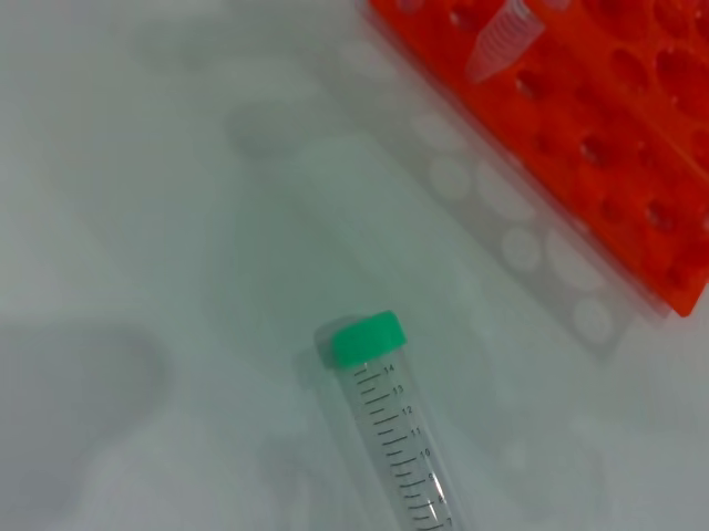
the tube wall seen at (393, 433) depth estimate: 7.7 inches
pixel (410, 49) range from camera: 9.9 inches
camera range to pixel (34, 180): 7.3 inches
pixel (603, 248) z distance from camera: 10.1 inches
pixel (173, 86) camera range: 8.3 inches
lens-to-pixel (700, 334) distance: 10.3 inches
